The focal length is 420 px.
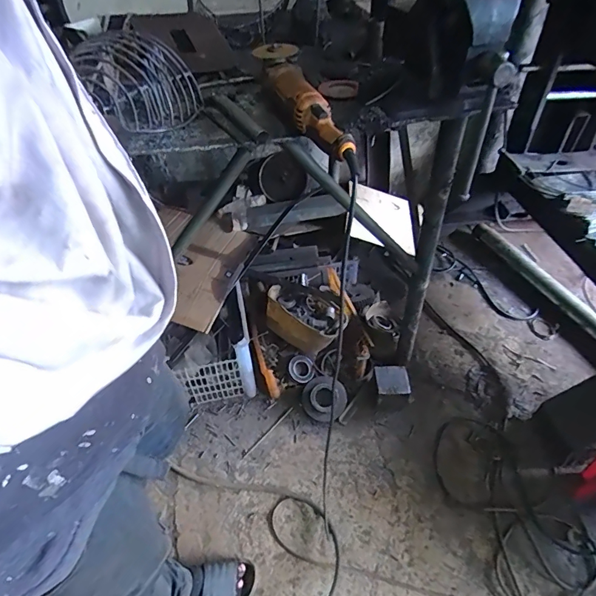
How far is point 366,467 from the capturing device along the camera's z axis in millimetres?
1204

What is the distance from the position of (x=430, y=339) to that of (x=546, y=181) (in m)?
0.71

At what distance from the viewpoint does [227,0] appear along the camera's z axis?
51.42 inches

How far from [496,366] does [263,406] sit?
80.2 cm

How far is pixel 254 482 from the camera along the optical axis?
1.18m

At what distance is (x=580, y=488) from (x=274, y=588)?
0.83 m

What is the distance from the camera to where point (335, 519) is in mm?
1106

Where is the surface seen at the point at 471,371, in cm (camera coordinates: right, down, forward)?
(58.7, 24.7, 141.6)

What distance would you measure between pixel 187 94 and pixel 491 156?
1.55 meters

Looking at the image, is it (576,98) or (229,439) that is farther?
(576,98)

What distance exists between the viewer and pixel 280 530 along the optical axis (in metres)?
1.09

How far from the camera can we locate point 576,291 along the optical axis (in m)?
1.73

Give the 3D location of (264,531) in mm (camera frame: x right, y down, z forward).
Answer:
(-88, 606, 1089)

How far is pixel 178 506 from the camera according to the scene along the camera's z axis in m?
1.14

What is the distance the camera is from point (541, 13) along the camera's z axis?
4.695 feet

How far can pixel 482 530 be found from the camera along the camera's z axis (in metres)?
1.08

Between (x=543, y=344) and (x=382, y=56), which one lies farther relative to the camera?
(x=543, y=344)

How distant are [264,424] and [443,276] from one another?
0.99m

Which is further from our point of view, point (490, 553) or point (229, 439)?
point (229, 439)

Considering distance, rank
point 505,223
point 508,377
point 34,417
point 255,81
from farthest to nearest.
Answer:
point 505,223
point 508,377
point 255,81
point 34,417

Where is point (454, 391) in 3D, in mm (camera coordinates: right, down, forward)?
(513, 306, 1370)

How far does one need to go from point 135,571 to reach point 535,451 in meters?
1.15

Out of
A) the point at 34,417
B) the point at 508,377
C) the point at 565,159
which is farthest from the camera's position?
the point at 565,159
